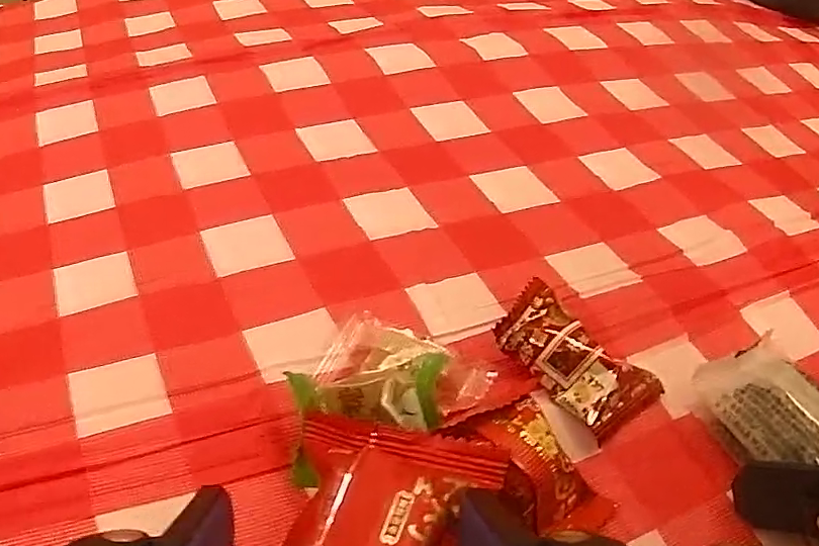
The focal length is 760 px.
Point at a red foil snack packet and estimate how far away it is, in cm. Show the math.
Position in the image: (600, 388)
Edge pixels: (548, 391), (593, 340)
Apparent size = √((593 - 548)² + (391 - 340)²) = 68 px
Physical size ≈ 2.0 cm
Distance from the camera = focal length · physical size / apparent size = 760 · 2.0 / 68 = 22.4 cm
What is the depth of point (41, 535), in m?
0.177
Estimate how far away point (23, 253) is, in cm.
25.7
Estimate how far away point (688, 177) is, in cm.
30.3
